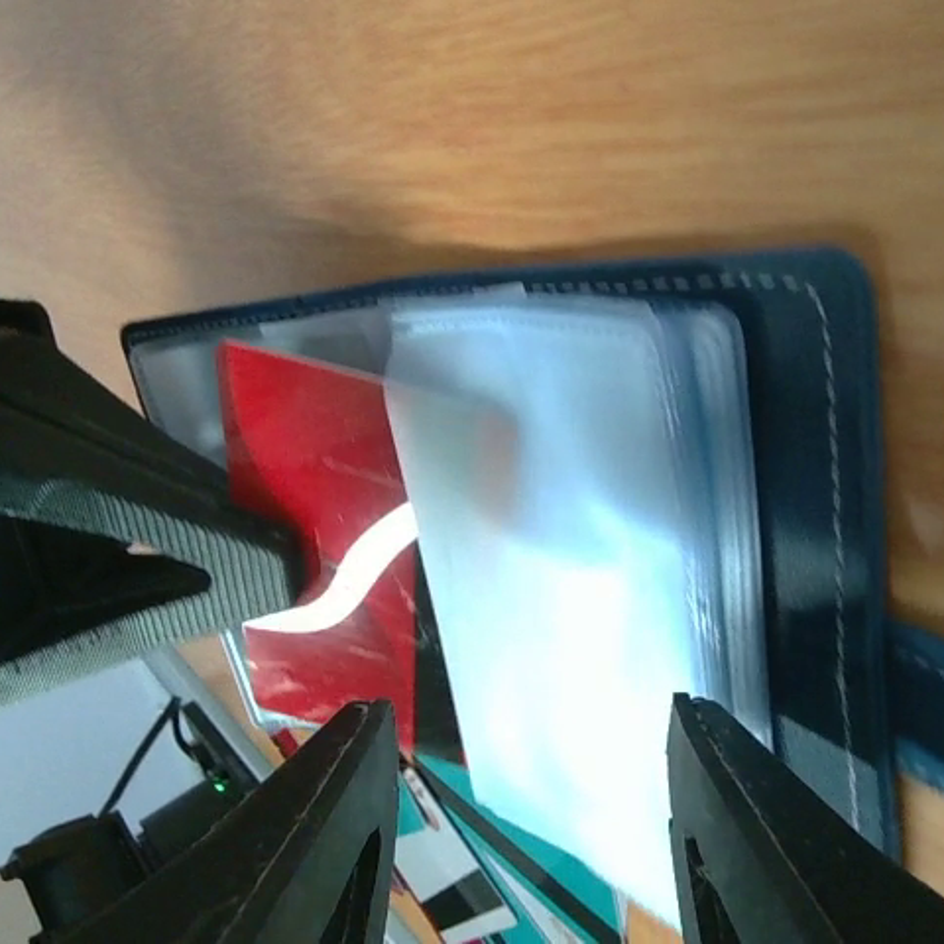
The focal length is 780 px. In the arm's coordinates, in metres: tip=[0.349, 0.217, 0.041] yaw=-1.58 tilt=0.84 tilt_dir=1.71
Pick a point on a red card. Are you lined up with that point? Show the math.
Red card: at (311, 457)
Spot straight below the gripper: (634, 665)
Gap right in the picture ≈ -0.061 m
Gap up in the picture ≈ 0.011 m
Picture right, in the arm's axes = (cos(yaw), sin(yaw)) = (cos(-1.58), sin(-1.58)) = (-0.009, -1.000)
Picture up, in the arm's axes = (-sin(yaw), cos(yaw)) = (1.000, -0.009)
Move = gap right × picture right + gap up × picture up = -0.061 × (-0.009, -1.000) + 0.011 × (1.000, -0.009) = (0.012, 0.061) m
Target = tip + move = (0.349, 0.217) + (0.012, 0.061) = (0.361, 0.278) m
Distance to move = √(0.012² + 0.061²) = 0.062 m
Lined up (within 0.02 m)? 0.062 ≥ 0.02, so no
